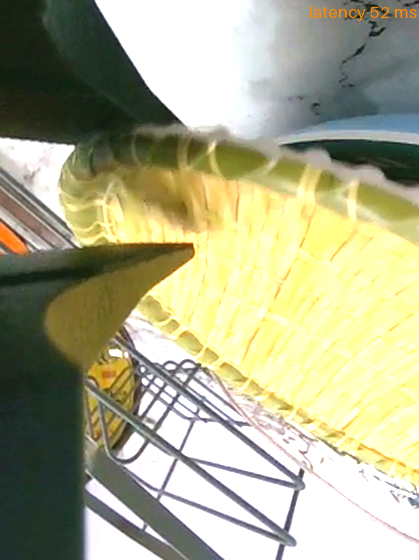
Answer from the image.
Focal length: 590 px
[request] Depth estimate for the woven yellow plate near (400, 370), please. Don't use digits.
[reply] Seventeen centimetres
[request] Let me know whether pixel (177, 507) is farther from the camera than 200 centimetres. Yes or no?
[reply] No
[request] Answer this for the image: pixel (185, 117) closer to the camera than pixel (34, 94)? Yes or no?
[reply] No
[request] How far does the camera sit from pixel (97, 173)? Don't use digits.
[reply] Thirteen centimetres
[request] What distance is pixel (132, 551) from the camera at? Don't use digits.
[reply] Ninety-one centimetres
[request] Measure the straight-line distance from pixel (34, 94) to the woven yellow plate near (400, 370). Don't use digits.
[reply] Thirteen centimetres
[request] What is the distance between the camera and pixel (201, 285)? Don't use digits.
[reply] Eighteen centimetres
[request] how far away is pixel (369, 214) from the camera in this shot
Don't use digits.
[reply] Nine centimetres
